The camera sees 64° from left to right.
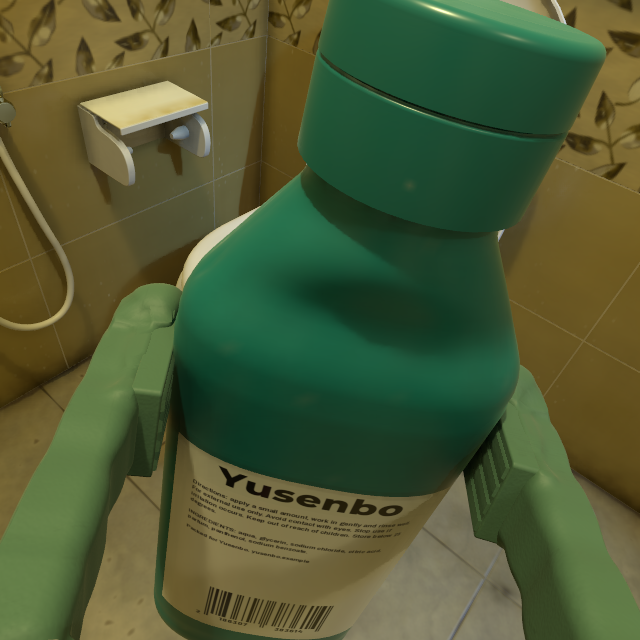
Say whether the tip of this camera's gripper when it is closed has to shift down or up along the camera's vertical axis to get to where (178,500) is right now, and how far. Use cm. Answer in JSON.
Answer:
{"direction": "down", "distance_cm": 3.2}

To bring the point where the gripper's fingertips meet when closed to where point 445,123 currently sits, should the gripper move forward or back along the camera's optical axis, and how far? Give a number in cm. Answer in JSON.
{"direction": "back", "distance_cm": 7.0}

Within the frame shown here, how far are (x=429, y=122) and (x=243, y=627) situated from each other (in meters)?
0.16

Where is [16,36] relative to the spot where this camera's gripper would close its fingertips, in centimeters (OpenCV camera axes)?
(-40.9, -39.4, 55.1)

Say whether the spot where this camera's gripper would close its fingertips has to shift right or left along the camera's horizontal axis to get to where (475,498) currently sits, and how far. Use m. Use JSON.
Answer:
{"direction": "right", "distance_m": 0.032}

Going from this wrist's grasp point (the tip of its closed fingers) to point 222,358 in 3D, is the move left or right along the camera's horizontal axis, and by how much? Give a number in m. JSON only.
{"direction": "left", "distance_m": 0.021}

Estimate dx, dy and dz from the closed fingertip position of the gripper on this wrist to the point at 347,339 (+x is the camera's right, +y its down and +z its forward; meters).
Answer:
(0.003, -0.011, -0.044)

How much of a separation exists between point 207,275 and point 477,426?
6.2 cm

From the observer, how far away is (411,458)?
0.11 m

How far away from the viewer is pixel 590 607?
76 mm

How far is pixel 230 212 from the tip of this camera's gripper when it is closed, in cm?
114.9

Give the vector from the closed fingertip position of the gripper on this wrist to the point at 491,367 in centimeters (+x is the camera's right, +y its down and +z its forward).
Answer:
(3.0, -0.5, -3.7)

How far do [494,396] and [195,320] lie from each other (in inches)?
2.37

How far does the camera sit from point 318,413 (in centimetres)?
9.8

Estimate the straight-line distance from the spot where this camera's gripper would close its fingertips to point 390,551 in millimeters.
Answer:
50

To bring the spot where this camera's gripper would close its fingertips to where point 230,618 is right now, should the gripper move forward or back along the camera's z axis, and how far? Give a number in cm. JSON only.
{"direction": "forward", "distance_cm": 2.6}

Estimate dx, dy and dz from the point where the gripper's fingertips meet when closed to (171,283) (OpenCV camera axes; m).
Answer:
(-0.350, -0.100, 1.066)

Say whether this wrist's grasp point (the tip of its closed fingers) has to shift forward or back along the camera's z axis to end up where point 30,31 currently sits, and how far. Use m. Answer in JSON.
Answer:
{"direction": "forward", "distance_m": 0.561}

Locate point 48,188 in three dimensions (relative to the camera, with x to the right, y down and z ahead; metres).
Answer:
(-0.444, -0.215, 0.837)

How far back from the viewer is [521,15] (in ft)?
0.23
